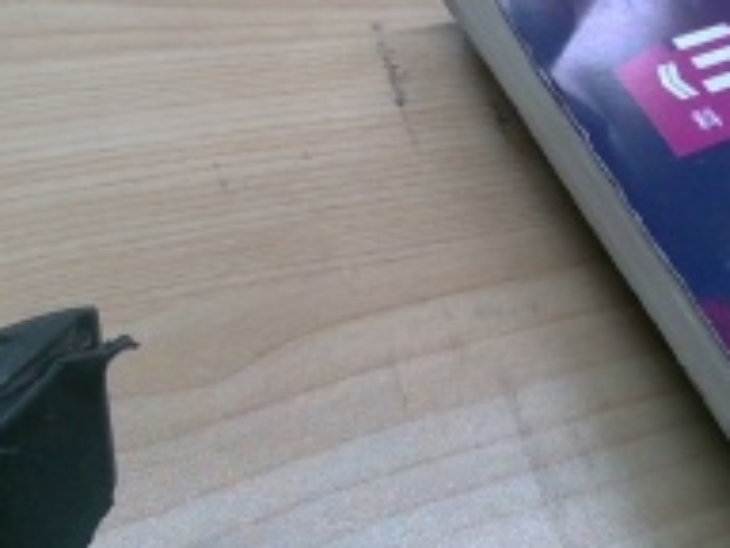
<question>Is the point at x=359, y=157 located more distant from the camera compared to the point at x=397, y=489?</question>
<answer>yes</answer>
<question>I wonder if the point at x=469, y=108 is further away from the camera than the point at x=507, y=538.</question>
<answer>yes</answer>
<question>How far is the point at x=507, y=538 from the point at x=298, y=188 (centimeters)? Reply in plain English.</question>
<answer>8.2 cm or so.</answer>
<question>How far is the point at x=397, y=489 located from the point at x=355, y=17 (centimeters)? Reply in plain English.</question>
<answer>About 12.2 cm.</answer>
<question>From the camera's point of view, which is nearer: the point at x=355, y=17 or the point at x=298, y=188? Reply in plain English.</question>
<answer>The point at x=298, y=188 is closer.</answer>
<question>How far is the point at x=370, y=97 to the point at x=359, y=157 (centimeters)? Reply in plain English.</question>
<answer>My estimate is 1.9 cm.</answer>
